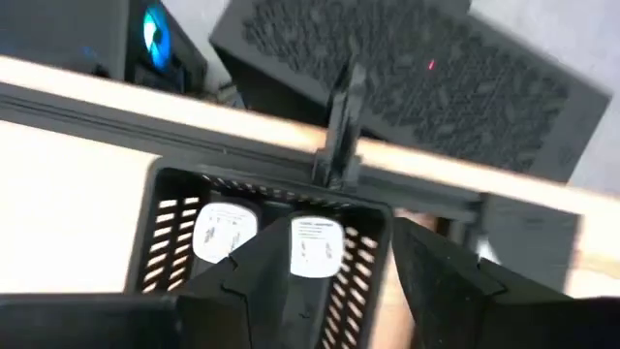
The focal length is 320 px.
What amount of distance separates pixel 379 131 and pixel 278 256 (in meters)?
0.43

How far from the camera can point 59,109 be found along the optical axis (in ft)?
0.56

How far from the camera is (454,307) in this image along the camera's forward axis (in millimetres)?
68

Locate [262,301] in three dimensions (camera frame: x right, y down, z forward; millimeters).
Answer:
(-11, 27, 68)

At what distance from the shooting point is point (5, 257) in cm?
18.6

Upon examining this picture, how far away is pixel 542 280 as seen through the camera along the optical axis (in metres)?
0.18

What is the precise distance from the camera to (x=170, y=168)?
0.14 m

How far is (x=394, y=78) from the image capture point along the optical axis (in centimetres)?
48.9

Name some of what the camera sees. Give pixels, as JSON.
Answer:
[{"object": "black mesh basket", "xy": [272, 207]}]

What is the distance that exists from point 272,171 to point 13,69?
0.16m

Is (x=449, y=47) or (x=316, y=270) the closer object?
(x=316, y=270)

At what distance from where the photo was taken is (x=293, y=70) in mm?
485

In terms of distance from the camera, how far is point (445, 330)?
72 mm

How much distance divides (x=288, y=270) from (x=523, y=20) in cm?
111.2

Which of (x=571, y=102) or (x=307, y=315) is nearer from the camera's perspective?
(x=307, y=315)

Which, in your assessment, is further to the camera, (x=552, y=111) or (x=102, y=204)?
(x=552, y=111)

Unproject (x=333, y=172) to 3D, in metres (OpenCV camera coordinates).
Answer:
(0.012, -0.002, 0.162)

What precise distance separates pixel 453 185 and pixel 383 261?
0.07 m
